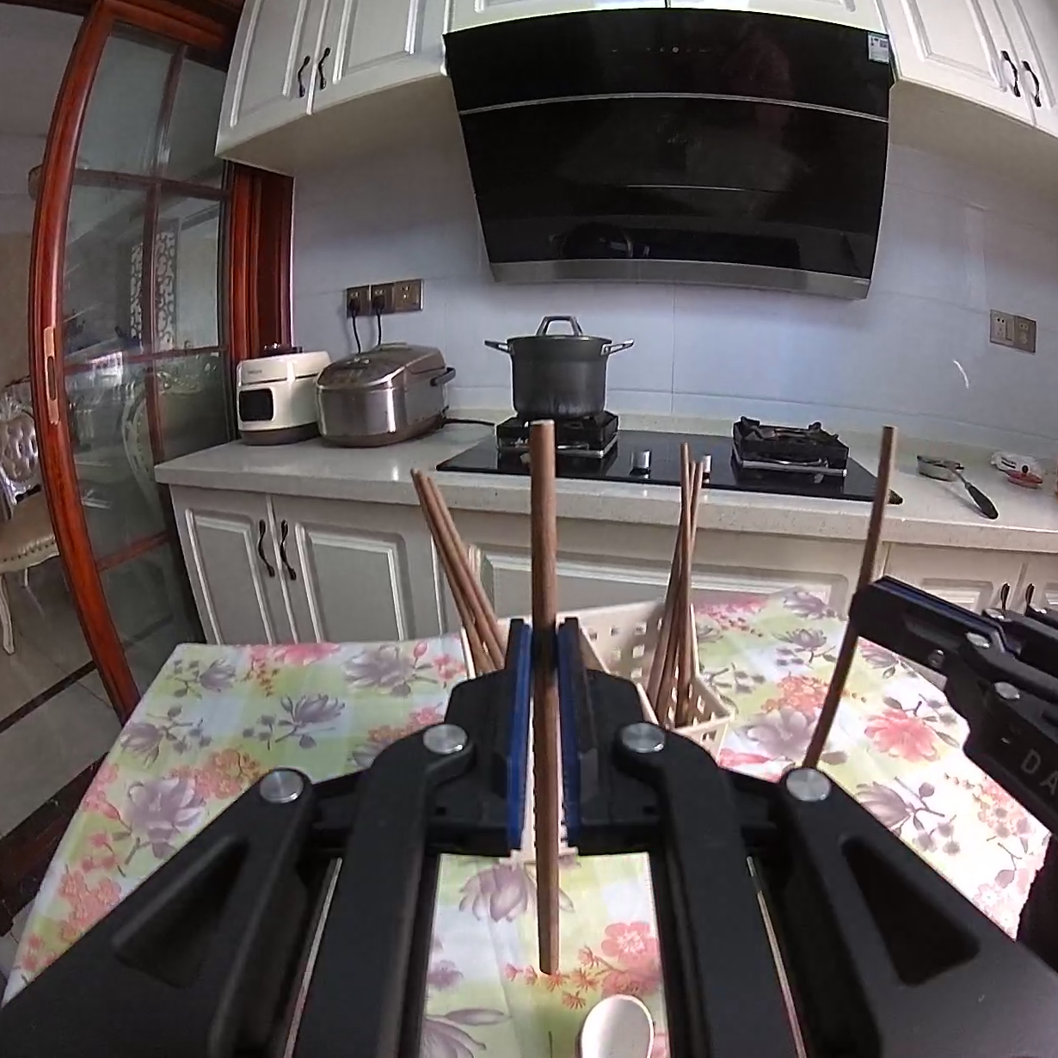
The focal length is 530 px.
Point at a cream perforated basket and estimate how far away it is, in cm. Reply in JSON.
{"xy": [621, 636], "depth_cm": 33.6}
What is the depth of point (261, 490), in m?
0.960
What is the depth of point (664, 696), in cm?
31.9
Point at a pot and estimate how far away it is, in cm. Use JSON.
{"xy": [558, 372], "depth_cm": 97.3}
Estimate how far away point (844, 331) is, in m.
1.113
